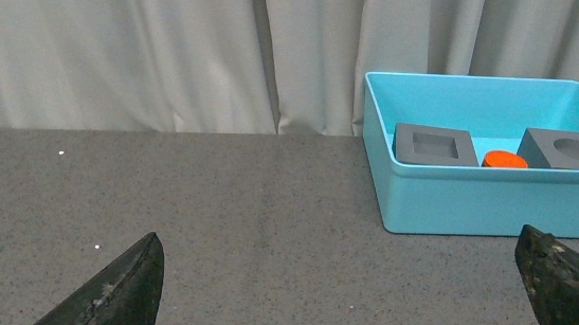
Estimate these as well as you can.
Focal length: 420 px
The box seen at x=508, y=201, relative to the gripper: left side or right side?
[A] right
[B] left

[A]

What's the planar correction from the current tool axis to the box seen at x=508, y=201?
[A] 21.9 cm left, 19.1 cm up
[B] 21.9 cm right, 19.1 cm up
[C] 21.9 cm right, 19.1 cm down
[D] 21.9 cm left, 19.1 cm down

[C]

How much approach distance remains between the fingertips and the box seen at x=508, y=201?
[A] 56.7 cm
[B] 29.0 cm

[B]

